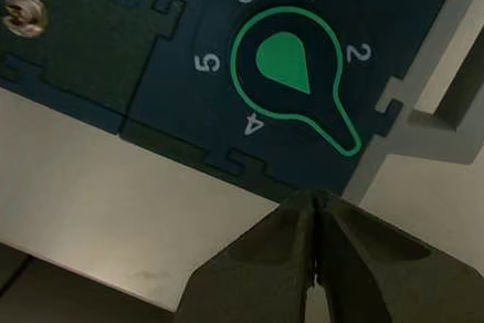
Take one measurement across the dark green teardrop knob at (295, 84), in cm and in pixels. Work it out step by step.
True span ≈ 3.9 cm
Endpoints: (241, 97), (341, 75)
Span in pixels = √((341 − 241)² + (97 − 75)²) = 102 px
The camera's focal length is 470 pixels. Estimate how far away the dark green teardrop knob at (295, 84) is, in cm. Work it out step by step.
Distance from the camera = focal length × true span / span in pixels = 470 × 3.9 / 102 = 18.0 cm
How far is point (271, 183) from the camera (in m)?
0.211
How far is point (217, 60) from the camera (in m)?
0.194
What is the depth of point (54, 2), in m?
0.185
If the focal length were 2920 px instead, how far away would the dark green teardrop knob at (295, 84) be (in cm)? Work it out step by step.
Distance from the camera = focal length × true span / span in pixels = 2920 × 3.9 / 102 = 111.6 cm
